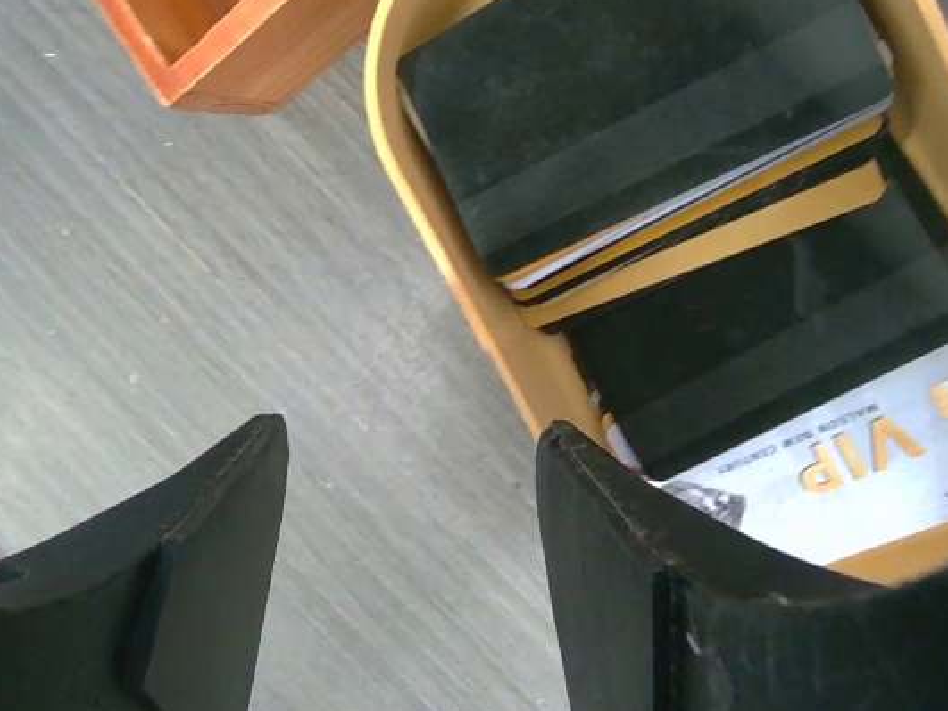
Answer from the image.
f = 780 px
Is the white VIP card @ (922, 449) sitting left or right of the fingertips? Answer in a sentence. In the photo, the white VIP card @ (922, 449) is found to the right of the gripper.
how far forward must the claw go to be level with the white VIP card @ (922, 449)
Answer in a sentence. Measured along the approach axis, the fingertips are short of the white VIP card @ (922, 449) by 0.9 centimeters.
